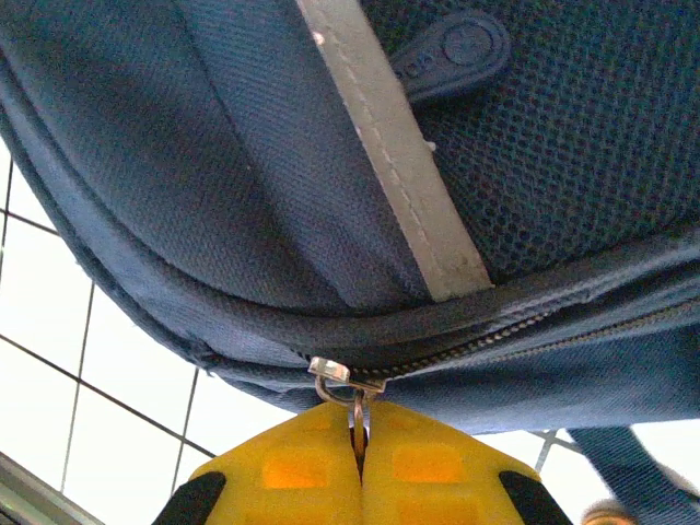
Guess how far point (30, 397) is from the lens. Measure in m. 0.339 meters
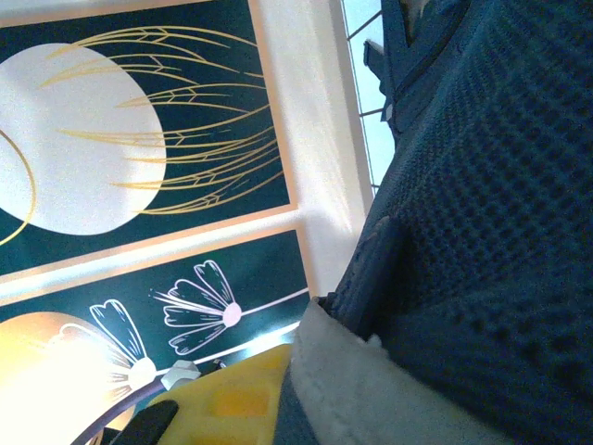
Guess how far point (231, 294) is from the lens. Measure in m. 0.596 meters
